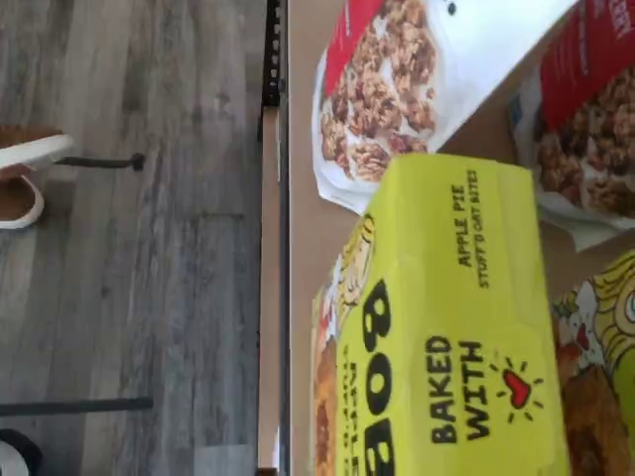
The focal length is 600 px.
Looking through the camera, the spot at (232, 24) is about 136.3 centimetres away.
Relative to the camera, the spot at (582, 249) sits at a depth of 36.3 centimetres.
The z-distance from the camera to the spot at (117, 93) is 124.0 centimetres.
